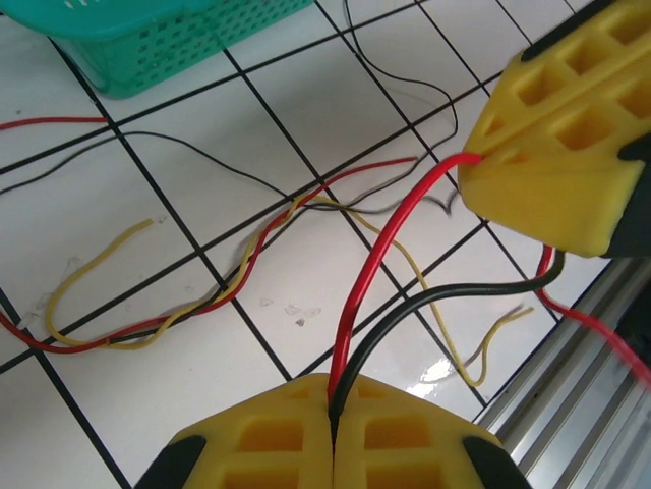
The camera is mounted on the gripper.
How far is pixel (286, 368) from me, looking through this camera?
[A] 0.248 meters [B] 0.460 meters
[A]
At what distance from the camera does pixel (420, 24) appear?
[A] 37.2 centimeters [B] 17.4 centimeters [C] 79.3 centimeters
[A]
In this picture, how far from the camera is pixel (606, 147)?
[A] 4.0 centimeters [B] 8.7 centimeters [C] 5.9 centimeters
[B]
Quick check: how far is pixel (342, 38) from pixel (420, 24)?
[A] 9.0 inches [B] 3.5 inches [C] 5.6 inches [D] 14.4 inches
[B]
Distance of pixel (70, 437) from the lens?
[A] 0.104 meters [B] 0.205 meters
[B]
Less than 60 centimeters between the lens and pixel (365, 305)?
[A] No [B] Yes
[B]
